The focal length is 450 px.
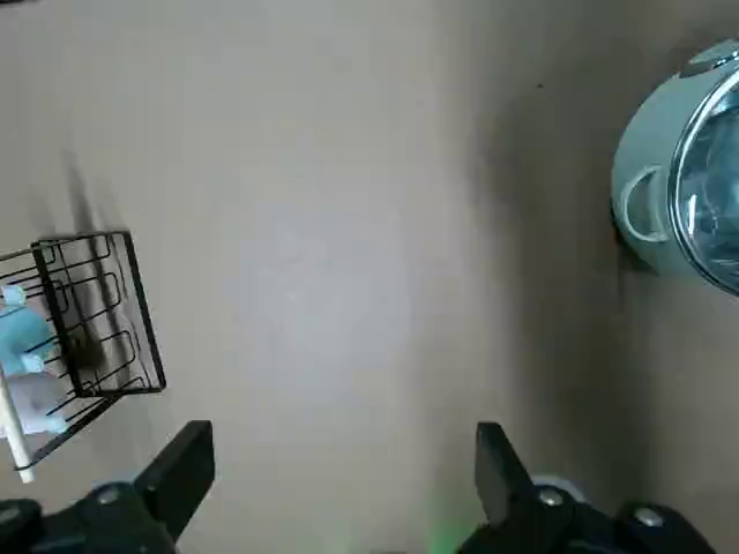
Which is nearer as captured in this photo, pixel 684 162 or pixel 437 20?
pixel 684 162

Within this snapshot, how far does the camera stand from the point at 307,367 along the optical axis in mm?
612

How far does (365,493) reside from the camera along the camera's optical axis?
2.135 ft

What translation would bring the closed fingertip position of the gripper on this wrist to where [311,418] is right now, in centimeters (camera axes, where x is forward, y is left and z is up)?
(47.4, 7.7, -13.9)

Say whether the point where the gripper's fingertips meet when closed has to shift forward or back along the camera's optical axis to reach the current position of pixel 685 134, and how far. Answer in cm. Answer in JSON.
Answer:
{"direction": "forward", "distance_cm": 23.6}

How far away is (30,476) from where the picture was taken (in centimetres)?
48.0

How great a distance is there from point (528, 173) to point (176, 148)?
43.3 centimetres

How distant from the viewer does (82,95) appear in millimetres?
550

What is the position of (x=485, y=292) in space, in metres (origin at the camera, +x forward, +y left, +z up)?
(0.570, -0.145, -0.012)

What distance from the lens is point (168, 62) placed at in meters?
0.534

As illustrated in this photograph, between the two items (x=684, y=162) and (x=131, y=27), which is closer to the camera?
(x=684, y=162)

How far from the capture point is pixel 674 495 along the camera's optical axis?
2.012 ft

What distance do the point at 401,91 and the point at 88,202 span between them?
426 millimetres

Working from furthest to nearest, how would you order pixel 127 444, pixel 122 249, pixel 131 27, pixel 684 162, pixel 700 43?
pixel 127 444 > pixel 122 249 > pixel 131 27 > pixel 700 43 > pixel 684 162

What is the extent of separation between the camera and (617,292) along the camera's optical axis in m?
0.558

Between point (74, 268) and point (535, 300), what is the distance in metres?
0.613

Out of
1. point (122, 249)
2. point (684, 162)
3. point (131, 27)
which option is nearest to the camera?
point (684, 162)

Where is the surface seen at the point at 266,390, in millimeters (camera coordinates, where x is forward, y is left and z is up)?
(625, 147, -150)

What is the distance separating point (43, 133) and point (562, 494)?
696 millimetres

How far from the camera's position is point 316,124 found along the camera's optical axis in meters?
0.538

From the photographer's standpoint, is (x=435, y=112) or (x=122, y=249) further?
(x=122, y=249)

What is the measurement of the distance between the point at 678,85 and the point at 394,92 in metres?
0.292

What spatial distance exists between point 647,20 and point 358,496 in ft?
2.305

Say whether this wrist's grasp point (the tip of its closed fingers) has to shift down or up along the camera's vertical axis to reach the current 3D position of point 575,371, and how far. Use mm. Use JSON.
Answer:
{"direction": "down", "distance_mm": 64}

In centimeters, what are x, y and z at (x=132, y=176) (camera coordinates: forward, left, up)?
(56.8, 30.5, 13.7)

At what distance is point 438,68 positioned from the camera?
1.687 feet

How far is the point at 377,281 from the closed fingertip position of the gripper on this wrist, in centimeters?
42.5
